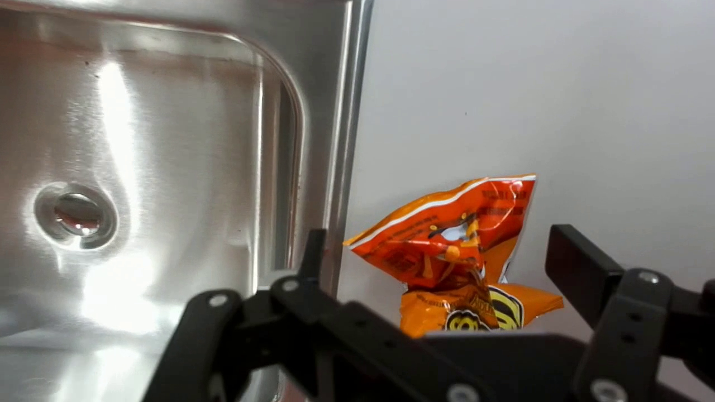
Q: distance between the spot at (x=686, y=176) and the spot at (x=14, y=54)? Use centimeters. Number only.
48.8
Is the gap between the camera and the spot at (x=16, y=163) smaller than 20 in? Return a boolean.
true
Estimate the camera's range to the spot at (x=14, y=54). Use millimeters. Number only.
315
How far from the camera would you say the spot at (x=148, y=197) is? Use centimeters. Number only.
37.0
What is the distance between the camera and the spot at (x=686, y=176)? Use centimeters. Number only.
26.0
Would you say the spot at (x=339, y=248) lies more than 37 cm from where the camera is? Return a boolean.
false
